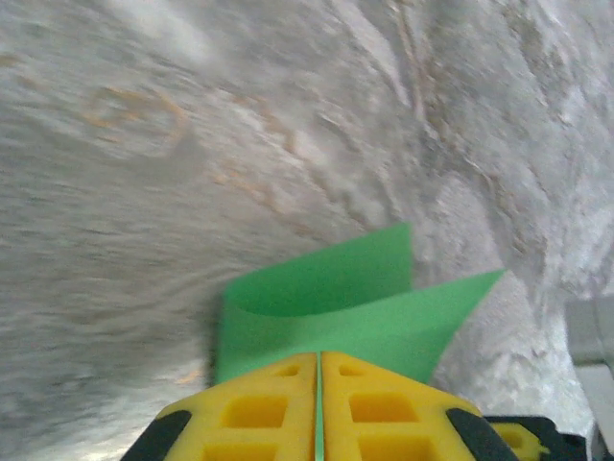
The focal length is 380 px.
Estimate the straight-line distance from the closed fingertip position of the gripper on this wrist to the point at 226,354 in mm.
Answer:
31

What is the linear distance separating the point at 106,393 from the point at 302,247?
0.067m

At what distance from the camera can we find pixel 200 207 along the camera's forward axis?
99 mm

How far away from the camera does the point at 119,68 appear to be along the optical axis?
8.3cm

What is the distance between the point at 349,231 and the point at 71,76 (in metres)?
0.094

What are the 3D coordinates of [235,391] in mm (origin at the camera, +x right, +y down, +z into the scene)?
(-14, 30, 70)

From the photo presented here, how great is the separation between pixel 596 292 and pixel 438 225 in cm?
34.4

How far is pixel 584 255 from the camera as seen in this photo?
35.9 centimetres

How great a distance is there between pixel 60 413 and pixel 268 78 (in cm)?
9.9

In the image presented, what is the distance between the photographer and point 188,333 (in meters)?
0.101

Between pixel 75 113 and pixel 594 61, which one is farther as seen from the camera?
pixel 594 61

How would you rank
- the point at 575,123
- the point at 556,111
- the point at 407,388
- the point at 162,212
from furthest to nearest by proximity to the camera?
the point at 575,123 > the point at 556,111 > the point at 162,212 > the point at 407,388

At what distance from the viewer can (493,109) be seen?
202mm

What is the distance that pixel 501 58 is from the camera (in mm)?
202

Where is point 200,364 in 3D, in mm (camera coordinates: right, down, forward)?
(-31, 37, 105)

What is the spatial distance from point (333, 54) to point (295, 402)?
10.6 centimetres

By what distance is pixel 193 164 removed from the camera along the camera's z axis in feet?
0.318

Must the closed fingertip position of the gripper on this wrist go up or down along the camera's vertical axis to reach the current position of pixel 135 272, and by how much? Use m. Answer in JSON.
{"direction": "up", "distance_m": 0.025}

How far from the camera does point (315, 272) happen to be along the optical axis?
0.424 ft

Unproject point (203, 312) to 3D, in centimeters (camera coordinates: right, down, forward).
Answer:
(-3.0, 2.2, 10.3)

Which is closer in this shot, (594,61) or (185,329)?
(185,329)

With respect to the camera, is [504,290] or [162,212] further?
[504,290]

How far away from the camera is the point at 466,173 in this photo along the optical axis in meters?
0.191

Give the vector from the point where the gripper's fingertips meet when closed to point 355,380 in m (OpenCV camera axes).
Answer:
(0.007, -0.006, -0.020)

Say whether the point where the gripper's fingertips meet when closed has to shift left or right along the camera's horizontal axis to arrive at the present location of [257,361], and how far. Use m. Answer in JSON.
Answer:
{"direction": "left", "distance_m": 0.018}

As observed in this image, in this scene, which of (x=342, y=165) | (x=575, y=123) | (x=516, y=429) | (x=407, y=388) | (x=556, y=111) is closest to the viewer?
(x=407, y=388)

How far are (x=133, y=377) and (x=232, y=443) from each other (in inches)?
1.89
